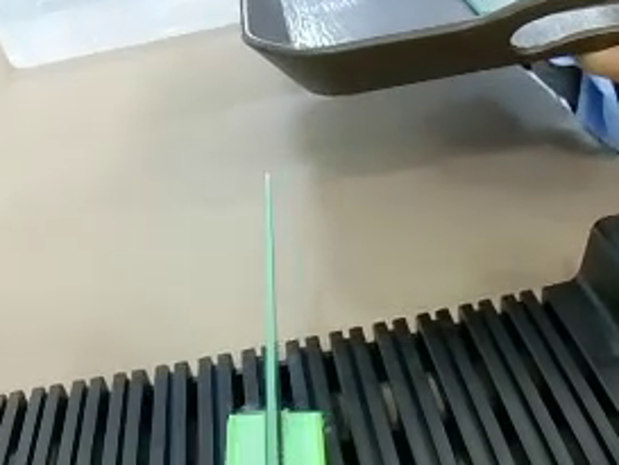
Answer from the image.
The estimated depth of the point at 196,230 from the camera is 399 millimetres.
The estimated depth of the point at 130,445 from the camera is 251 millimetres.
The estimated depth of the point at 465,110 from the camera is 475 millimetres.
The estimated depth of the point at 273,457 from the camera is 134 millimetres.
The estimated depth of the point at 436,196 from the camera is 391 millimetres.
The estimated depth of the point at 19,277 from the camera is 383 millimetres.
